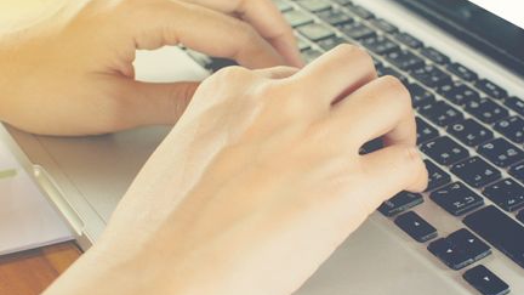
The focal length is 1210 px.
the arrow key @ [487, 282] range from camera:
39.4 cm
the black keyboard key @ [514, 240] to the arrow key @ [487, 282] straight line:
2.3 cm
